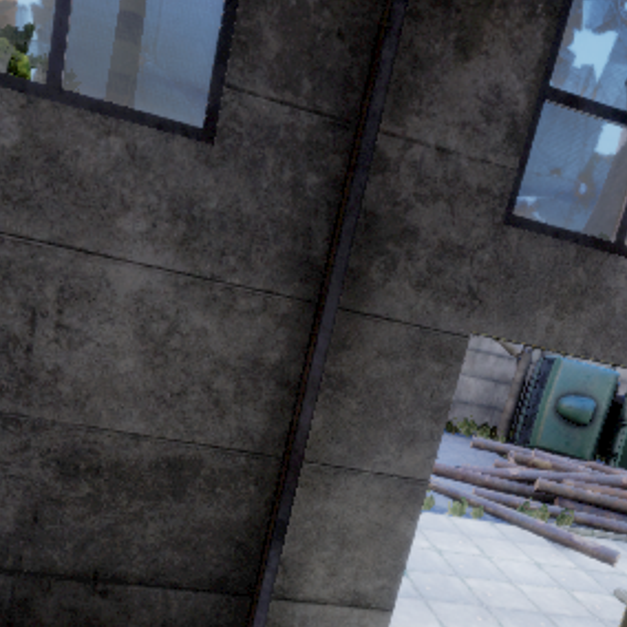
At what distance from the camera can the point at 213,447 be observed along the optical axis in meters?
5.81

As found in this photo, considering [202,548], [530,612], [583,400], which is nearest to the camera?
[202,548]

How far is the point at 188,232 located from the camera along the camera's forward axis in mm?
5622

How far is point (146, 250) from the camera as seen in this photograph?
219 inches

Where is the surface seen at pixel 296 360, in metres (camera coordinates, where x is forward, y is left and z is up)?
(5.88, 0.13, -0.43)

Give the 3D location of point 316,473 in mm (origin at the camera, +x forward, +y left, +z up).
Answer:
(6013, -30, -1415)

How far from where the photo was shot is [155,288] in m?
5.61

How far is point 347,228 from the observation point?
5.60 m

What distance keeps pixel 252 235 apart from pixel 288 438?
167cm

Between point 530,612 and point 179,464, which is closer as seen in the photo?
point 179,464

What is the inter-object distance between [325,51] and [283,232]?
1310 mm

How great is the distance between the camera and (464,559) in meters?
11.7

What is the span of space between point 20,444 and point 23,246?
4.98 feet

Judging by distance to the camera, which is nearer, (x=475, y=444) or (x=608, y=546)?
(x=608, y=546)

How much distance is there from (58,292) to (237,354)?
1418mm

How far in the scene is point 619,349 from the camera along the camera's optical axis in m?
6.46

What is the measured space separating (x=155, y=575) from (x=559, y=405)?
1704cm

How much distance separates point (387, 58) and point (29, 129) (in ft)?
8.47

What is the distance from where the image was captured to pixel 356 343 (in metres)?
5.97

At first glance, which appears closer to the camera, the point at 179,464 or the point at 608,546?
the point at 179,464

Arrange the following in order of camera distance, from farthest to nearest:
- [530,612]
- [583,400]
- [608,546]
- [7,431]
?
1. [583,400]
2. [608,546]
3. [530,612]
4. [7,431]

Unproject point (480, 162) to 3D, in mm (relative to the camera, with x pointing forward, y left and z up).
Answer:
(6020, -1339, 1143)

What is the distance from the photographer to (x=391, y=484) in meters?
6.16
